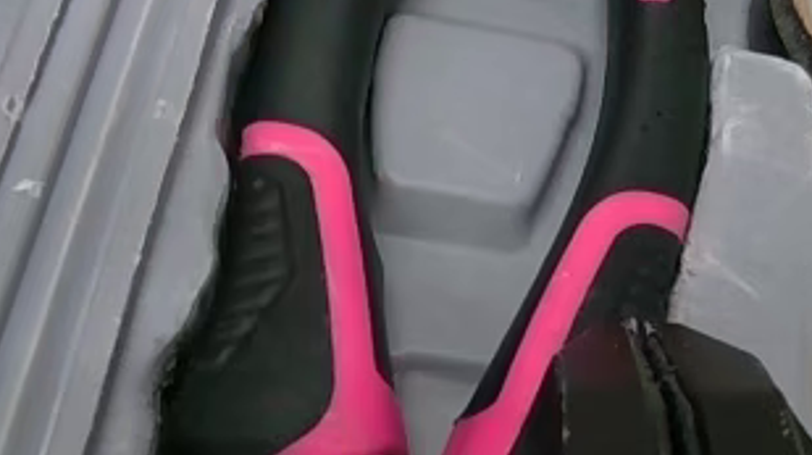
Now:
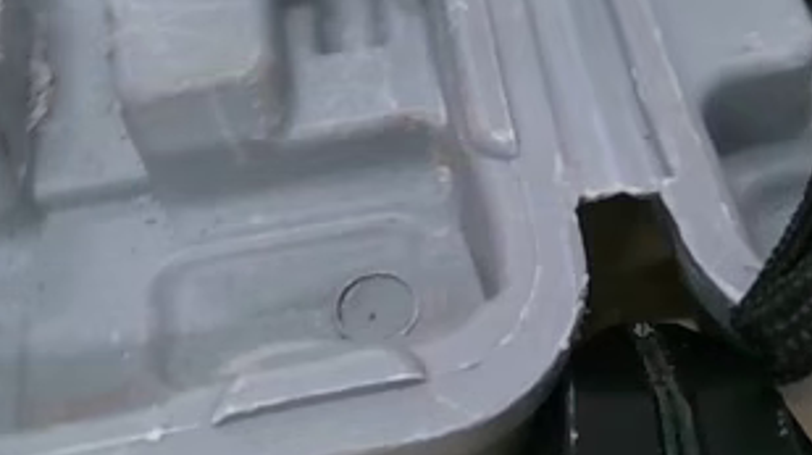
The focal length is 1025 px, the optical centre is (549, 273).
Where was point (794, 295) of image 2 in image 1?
moved
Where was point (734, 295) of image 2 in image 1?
out of view
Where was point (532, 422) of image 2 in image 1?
on the gripper
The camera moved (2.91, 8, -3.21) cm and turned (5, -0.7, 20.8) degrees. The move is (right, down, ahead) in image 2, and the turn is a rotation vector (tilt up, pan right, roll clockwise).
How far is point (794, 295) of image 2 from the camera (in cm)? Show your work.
Same point in image 1: it moved, so can't triangulate
Depth: about 7.8 cm
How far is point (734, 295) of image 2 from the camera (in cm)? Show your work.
Same point in image 1: out of view, so can't triangulate
Depth: about 8.0 cm
